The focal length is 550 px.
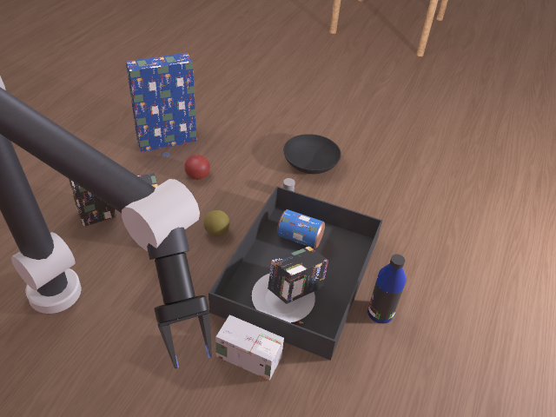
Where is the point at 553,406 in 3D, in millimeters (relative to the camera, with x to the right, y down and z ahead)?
(586, 420, 1164)

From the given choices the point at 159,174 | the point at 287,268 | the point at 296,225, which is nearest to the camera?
the point at 287,268

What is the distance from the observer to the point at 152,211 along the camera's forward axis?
0.885 m

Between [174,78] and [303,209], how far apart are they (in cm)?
52.4

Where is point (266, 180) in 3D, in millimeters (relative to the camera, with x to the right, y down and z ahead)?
(-35, -84, 1627)

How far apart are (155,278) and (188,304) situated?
462 mm

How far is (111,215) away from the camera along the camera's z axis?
4.814ft

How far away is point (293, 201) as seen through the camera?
1508 mm

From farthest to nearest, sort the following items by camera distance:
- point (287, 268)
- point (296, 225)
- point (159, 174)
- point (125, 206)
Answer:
point (159, 174) > point (296, 225) > point (287, 268) > point (125, 206)

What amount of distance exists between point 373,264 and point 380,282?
211 mm

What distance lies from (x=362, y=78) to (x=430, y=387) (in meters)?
1.258

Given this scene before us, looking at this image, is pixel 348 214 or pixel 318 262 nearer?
pixel 318 262

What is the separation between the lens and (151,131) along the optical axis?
5.403 ft

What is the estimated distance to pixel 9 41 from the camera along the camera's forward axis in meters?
2.114

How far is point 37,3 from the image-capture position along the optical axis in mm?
2361

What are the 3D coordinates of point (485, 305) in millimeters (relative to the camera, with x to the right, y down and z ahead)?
(508, 238, 1345)

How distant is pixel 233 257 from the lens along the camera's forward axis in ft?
4.291

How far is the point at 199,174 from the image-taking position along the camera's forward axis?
1.570 metres

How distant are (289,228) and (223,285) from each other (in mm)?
231

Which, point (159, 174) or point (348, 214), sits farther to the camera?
point (159, 174)

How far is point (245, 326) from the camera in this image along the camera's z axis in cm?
116.7

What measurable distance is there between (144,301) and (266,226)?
1.261 ft
